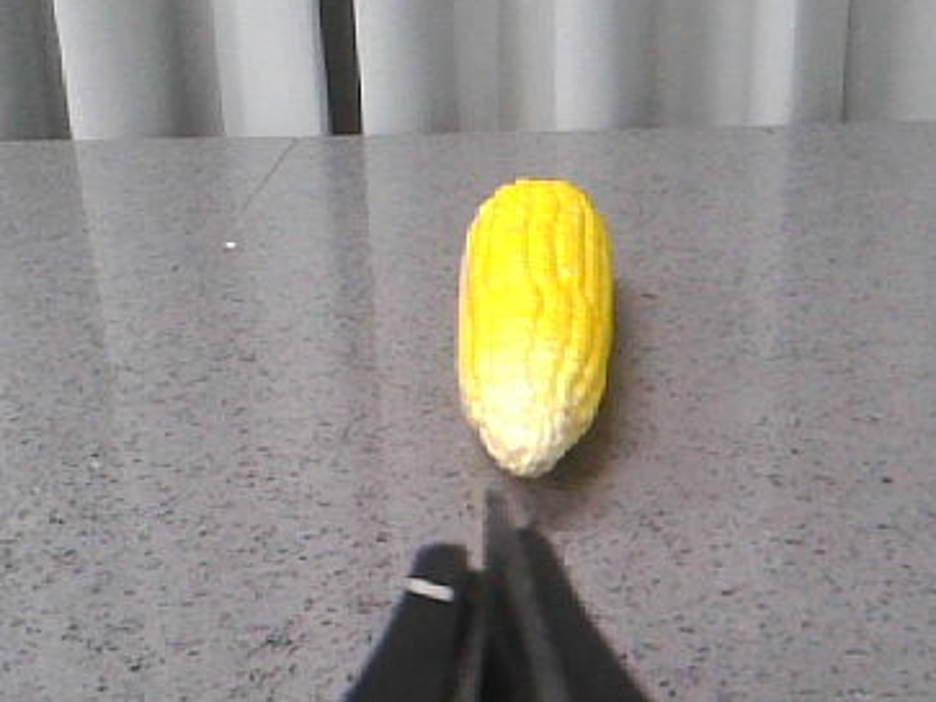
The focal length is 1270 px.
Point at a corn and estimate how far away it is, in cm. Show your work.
Location: (535, 290)
Edges: (460, 327), (612, 327)
Size in the image = 612 − 460 = 152 px
True size ≈ 4.5 cm
Depth = focal length × true size ÷ size in the image = 1270 × 4.5 ÷ 152 = 37.6 cm
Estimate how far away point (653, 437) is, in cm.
37.3
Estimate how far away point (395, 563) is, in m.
0.32
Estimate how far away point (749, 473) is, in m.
0.35
